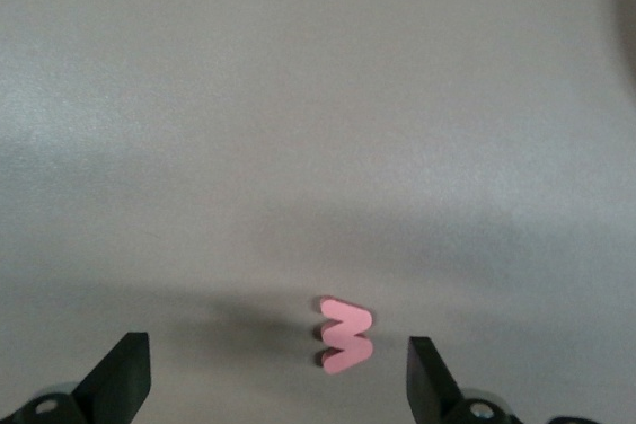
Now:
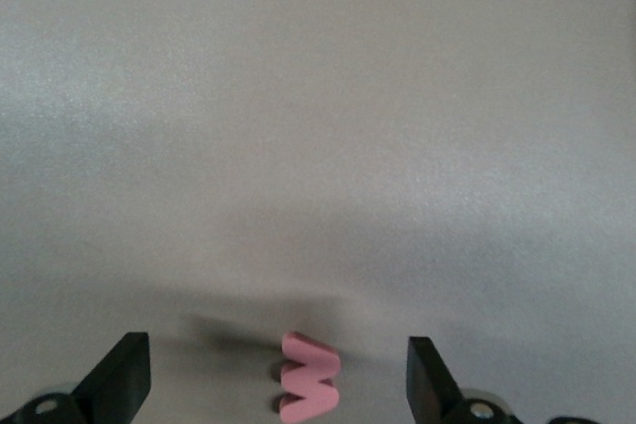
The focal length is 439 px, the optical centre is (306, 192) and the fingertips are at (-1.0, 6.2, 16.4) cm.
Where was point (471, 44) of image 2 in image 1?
[461, 36]
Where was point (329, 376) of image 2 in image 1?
[363, 330]
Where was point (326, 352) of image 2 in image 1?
[359, 310]
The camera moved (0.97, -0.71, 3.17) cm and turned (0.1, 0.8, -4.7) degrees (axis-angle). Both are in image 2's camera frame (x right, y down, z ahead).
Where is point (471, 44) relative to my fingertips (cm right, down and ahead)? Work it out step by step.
Same point in image 1: (461, 36)
Lens distortion: small
With the camera's turn undone = (461, 36) rotated by (-0.1, -0.8, 4.7) degrees = (466, 51)
Shift in y = 51 − 44 = 7 px, too small to triangulate
Depth ≈ 18.8 cm
Right of the camera = (x − centre x) × depth / focal length = (471 − 306) × 18.8 / 439 = 7.1 cm
Down from the camera = (y − centre y) × depth / focal length = (44 − 192) × 18.8 / 439 = -6.3 cm
Offset = (right, down, depth) − fingertips = (7.1, -6.3, 18.8) − (-1.0, 6.2, 16.4) = (8.1, -12.5, 2.4) cm
Would the fingertips close on that exact spot? no
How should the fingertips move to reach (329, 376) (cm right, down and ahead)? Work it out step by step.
Same point in image 1: (363, 330)
Lens distortion: small
With the camera's turn undone = (363, 330) rotated by (-0.1, -0.8, 4.7) degrees = (345, 335)
Shift in y = 335 − 376 = -41 px
Pixels from centre = 335 − 192 = 143 px
Depth = (focal length × move down − pixels from centre × move ahead) / shift = (439 × (-0.71) − 143 × 3.17) / (-41) = (-311.69 − 453.31) / (-41) = -765 / (-41) = 18.7 cm
Right of the camera = (x − centre x) × depth / focal length = (329 − 306) × 18.7 / 439 = 1.0 cm
Down from the camera = (y − centre y) × depth / focal length = (376 − 192) × 18.7 / 439 = 7.8 cm
Offset = (right, down, depth) − fingertips = (1.0, 7.8, 18.7) − (-1.0, 6.2, 16.4) = (2.0, 1.6, 2.3) cm
Would the fingertips close on that exact spot? no
